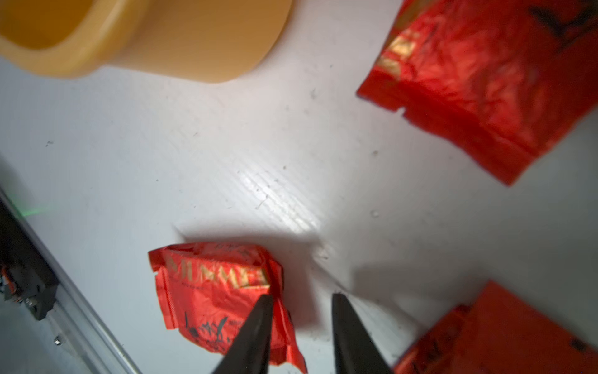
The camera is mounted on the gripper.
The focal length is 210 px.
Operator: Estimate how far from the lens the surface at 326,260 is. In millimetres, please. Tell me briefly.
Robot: Measured from the camera, the surface at 326,260 is 106 millimetres away.
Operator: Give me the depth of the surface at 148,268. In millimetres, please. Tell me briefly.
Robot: The surface at 148,268 appears at a camera distance of 161 millimetres.
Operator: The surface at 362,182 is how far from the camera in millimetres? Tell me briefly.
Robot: The distance from the camera to the surface at 362,182 is 93 millimetres.
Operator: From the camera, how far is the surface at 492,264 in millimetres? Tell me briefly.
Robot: The range from the camera to the surface at 492,264 is 81 millimetres.
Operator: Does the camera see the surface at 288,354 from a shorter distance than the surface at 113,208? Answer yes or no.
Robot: Yes.
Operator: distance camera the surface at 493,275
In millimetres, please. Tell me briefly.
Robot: The surface at 493,275 appears at a camera distance of 81 millimetres.
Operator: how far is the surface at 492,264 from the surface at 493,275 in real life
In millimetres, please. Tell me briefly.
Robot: A string stretched from the surface at 493,275 to the surface at 492,264 would measure 4 millimetres.
